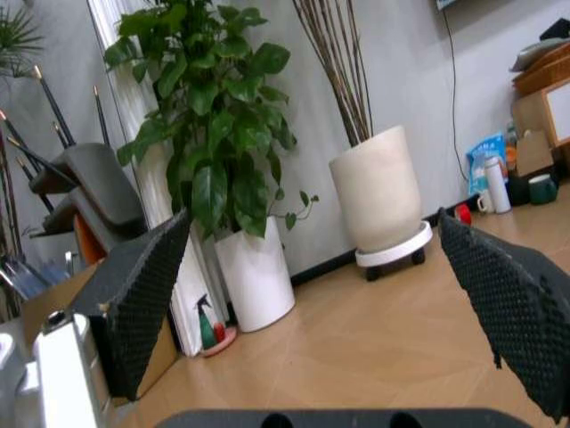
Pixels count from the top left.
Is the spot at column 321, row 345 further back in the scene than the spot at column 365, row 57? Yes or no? no
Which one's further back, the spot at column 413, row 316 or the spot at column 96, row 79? the spot at column 96, row 79
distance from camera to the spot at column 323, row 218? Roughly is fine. 2.0m
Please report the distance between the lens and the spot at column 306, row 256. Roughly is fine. 2.0m
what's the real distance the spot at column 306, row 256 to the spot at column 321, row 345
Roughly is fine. 0.9m
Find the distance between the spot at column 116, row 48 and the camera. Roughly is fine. 1.6m
